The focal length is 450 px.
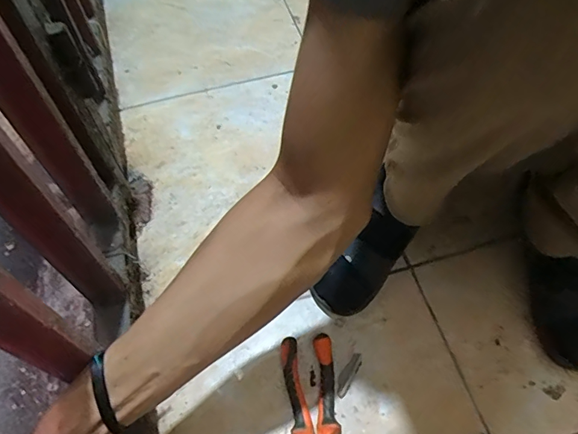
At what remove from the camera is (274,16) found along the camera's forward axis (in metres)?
0.886

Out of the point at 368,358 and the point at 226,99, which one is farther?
the point at 226,99

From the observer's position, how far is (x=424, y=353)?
1.734ft

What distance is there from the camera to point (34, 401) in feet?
1.993

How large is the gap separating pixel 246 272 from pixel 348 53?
6.51 inches

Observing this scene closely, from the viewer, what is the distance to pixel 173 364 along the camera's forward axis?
34.3 cm

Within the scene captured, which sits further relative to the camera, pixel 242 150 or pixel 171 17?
pixel 171 17

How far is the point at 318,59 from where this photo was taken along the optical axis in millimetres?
255

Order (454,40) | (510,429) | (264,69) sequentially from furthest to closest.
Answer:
1. (264,69)
2. (510,429)
3. (454,40)

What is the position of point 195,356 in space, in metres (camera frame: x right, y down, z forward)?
(-0.070, 0.105, 0.343)

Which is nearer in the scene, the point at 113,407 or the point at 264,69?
the point at 113,407

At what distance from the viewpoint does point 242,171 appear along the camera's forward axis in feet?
2.231

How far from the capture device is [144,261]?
0.603 metres

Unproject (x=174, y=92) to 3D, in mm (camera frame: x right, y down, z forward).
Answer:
(-197, -215, 784)

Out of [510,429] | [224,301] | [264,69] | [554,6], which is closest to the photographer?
[554,6]

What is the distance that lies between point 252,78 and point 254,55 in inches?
2.50

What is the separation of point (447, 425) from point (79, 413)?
36.3 cm

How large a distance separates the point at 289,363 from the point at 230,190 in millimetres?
272

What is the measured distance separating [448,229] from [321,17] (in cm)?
44.4

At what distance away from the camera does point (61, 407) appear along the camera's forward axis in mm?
339

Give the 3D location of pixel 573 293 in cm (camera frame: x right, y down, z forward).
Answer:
(33.3, 8.9, 53.2)

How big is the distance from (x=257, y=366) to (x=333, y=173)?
309 mm

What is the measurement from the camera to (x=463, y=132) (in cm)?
26.0
